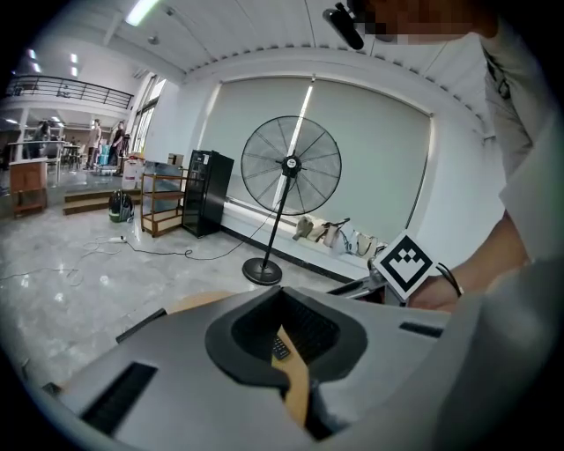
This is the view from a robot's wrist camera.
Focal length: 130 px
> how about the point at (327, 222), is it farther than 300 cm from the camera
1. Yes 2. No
2
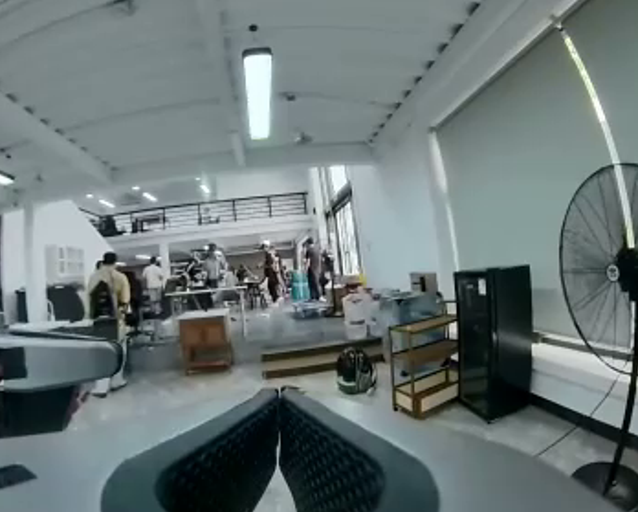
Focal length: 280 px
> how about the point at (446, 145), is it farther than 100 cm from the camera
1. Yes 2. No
1
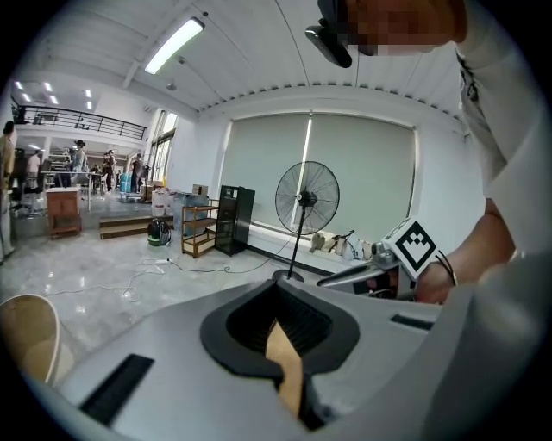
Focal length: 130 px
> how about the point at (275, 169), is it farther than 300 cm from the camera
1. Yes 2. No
2
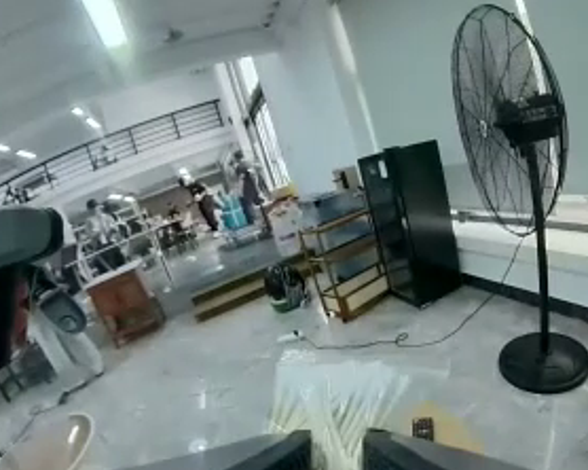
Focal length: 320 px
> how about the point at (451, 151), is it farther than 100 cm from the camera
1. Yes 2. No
1
